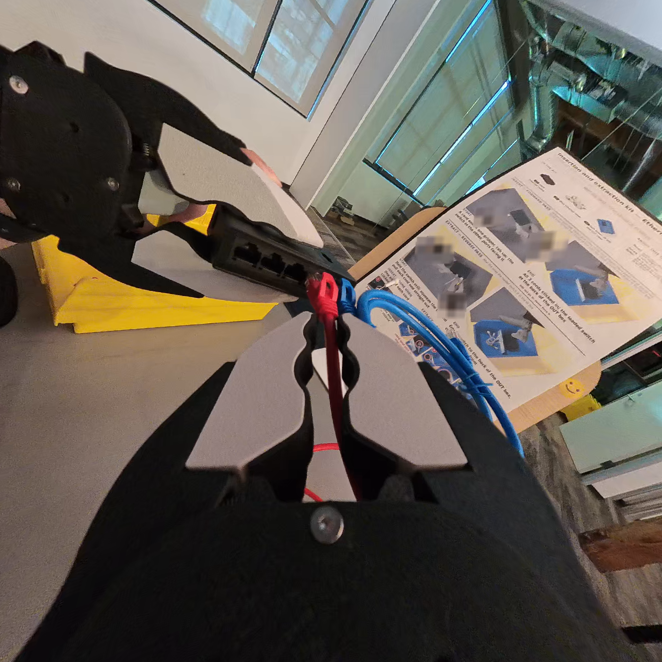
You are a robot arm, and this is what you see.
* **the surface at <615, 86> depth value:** 9.4 feet
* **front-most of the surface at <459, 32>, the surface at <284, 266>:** The surface at <284, 266>
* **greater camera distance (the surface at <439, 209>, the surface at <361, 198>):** The surface at <361, 198>
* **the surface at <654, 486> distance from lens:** 9.7 feet
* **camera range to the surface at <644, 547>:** 6.3 feet
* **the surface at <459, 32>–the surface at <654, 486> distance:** 17.9 feet
